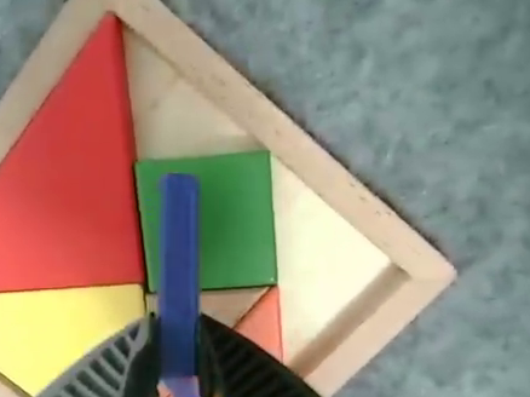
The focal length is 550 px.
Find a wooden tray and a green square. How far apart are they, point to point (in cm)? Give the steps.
Wooden tray: pixel (318, 176), depth ≈ 13.9 cm
Green square: pixel (234, 220), depth ≈ 14.2 cm
Gap across the image ≈ 2.4 cm
Depth gap = 14.2 - 13.9 = 0.3 cm
Straight-line distance = √(gap across the image² + depth gap²) = √(2.4² + 0.3²) = 2.4 cm
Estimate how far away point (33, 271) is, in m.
0.150
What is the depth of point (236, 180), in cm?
13.9
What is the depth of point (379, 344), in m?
0.151
